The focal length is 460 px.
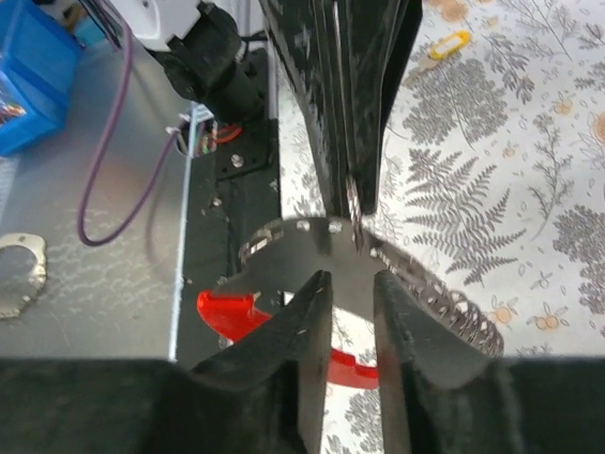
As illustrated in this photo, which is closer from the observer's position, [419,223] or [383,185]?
[419,223]

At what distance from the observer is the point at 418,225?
0.429 meters

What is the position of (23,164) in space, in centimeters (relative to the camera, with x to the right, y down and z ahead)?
(-43.7, -9.9, 77.7)

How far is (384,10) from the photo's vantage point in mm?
107

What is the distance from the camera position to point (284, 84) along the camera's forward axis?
59.5 cm

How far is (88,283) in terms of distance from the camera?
1.940 ft

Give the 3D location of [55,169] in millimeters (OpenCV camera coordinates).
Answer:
(-366, -86, 732)

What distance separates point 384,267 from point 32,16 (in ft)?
2.760

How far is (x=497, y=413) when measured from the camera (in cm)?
3.1

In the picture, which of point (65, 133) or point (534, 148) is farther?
point (65, 133)

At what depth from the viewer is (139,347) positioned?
0.512 m

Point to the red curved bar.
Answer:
(223, 315)

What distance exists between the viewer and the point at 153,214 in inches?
23.31

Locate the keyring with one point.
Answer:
[449, 45]

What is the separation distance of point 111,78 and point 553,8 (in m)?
0.652

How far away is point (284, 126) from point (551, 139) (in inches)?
11.78

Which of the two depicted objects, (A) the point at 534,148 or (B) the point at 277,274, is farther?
(A) the point at 534,148

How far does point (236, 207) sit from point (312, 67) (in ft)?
1.404

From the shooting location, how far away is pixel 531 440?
1.14 inches
